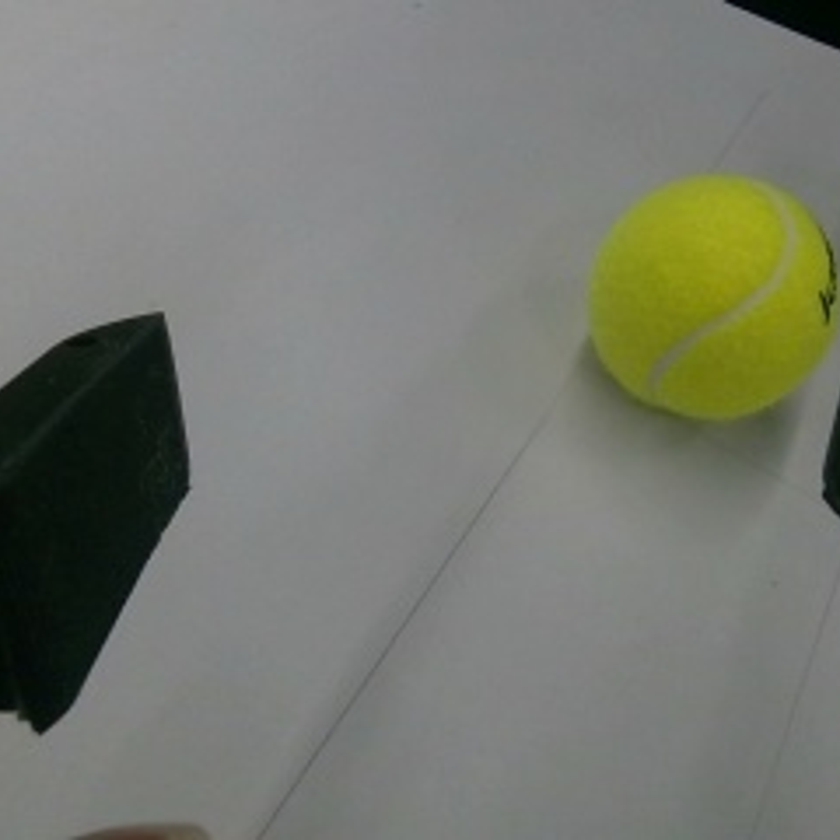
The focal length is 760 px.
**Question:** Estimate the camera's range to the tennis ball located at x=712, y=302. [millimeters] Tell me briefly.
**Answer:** The distance between the lens and the tennis ball located at x=712, y=302 is 183 mm.

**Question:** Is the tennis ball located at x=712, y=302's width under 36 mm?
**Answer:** no

